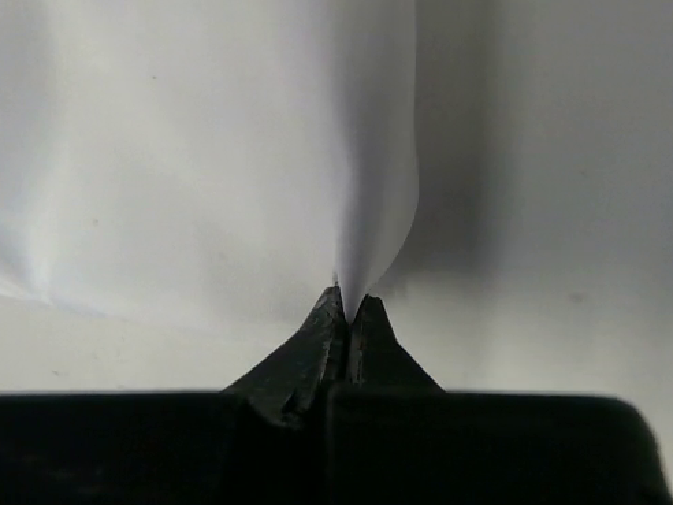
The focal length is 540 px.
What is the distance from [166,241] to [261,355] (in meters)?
0.058

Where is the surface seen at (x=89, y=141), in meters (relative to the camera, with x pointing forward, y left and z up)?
(0.181, 0.081, 0.036)

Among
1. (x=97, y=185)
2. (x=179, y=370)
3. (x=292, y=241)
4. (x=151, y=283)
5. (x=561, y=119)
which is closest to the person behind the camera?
(x=561, y=119)

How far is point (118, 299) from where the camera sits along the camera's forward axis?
0.231 meters

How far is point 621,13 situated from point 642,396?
0.105 m

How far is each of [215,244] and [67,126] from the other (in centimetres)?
6.1

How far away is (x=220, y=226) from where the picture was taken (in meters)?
0.179

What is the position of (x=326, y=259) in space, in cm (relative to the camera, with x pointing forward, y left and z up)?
(16.7, 0.3, -0.2)

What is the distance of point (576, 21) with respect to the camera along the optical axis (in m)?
0.104

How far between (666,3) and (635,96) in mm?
18

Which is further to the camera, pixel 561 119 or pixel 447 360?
pixel 447 360

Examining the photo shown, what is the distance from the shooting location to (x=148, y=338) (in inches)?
9.82

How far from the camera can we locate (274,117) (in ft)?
0.473

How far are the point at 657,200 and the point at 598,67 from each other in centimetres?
3.4

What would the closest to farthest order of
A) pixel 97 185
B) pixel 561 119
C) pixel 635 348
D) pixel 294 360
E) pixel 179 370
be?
pixel 294 360 → pixel 561 119 → pixel 635 348 → pixel 97 185 → pixel 179 370

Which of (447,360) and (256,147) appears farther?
(447,360)

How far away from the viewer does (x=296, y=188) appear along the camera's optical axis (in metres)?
0.155

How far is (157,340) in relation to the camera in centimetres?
24.6

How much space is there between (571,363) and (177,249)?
13.7cm

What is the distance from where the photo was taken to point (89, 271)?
0.227 metres

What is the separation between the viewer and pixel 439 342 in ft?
0.560

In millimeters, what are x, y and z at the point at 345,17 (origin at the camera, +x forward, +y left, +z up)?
(121, -2, 53)

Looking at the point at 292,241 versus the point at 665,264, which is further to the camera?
the point at 292,241
